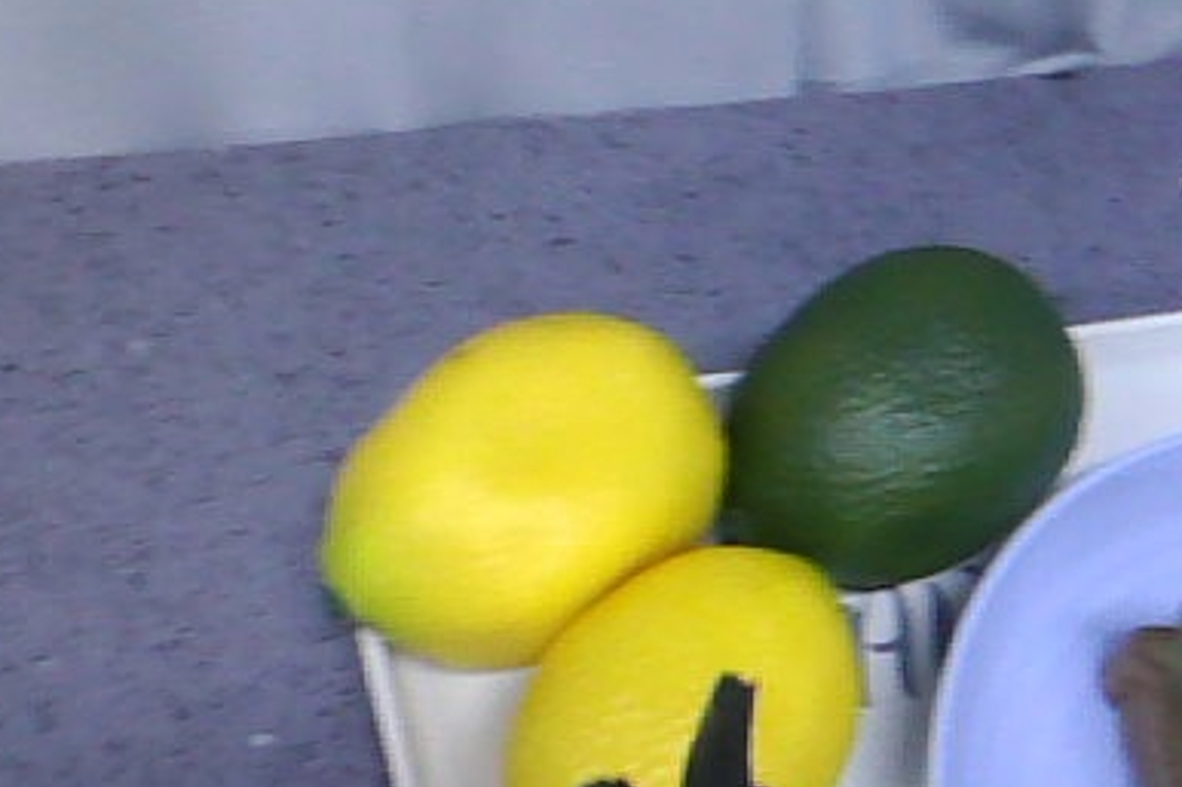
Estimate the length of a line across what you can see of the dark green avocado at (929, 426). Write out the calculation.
Real size ≈ 7.0 cm
Edges: (755, 353), (1057, 480)
Size in pixels = √((1057 - 755)² + (480 - 353)²) = 328 px
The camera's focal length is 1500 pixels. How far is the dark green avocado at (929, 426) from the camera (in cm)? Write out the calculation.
Distance = focal length · real size / size in pixels = 1500 · 7.0 / 328 = 32.0 cm
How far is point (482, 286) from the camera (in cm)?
37.1
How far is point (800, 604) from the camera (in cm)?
28.1
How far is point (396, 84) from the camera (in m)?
0.382
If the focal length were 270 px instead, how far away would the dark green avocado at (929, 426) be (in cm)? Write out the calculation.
Distance = focal length · real size / size in pixels = 270 · 7.0 / 328 = 5.8 cm
